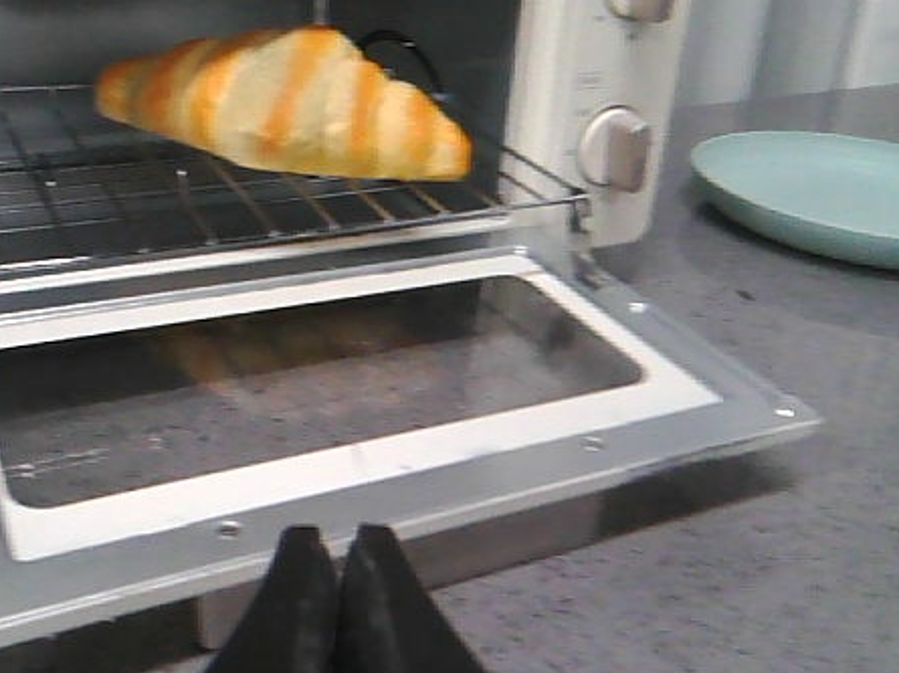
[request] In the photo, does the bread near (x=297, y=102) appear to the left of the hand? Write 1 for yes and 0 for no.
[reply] 1
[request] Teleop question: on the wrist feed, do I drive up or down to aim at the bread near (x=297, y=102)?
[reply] up
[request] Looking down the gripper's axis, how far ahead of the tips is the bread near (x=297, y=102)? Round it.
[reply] 28 cm
